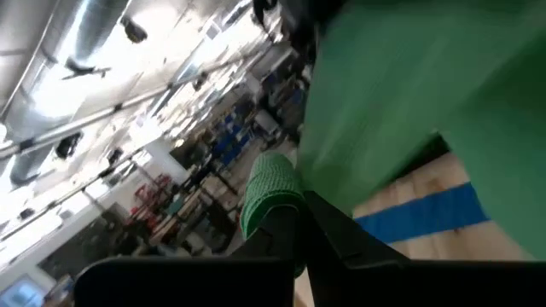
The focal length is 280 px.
[request] what depth is point (48,33) at
No need to be exact.
[reply] Depth: 9 ft.
[request] In terms of distance to the camera, which is greater: point (257,55) or point (69,106)?
[reply] Point (257,55) is further.
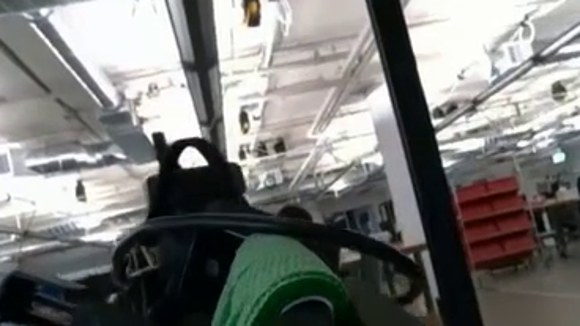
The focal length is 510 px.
[request] what depth is point (552,218) at
No need to be exact.
[reply] Depth: 18 ft.
[request] In terms of distance to the camera, which is greater: point (109,88) or point (54,224)?
[reply] Point (54,224) is further.
